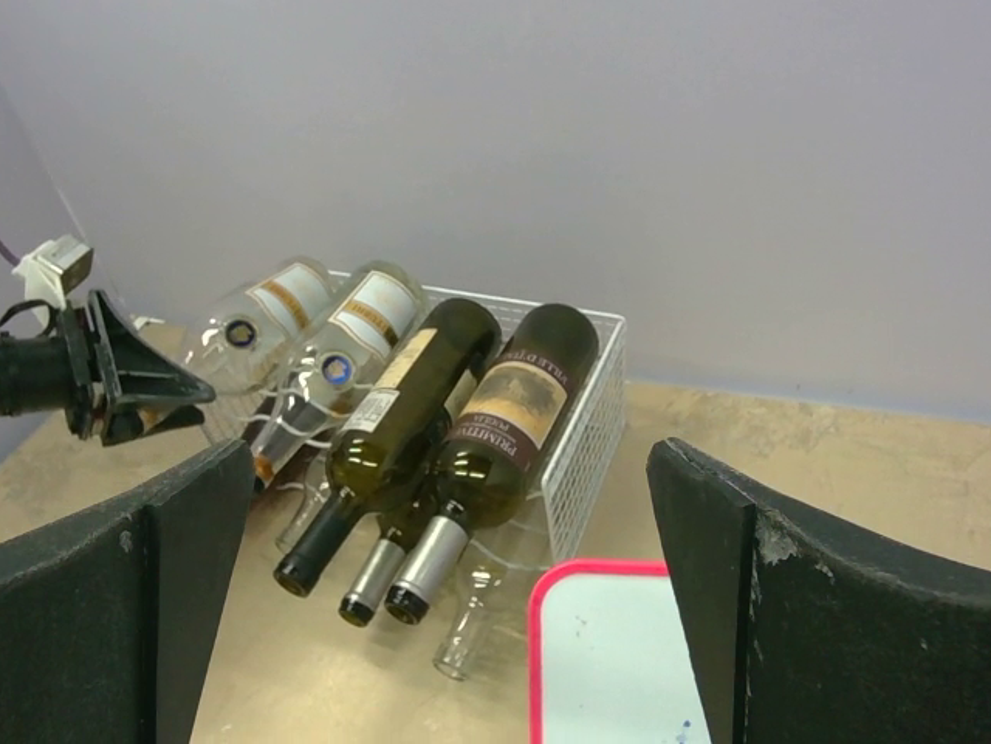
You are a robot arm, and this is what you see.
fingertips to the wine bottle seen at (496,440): 0.327 meters.
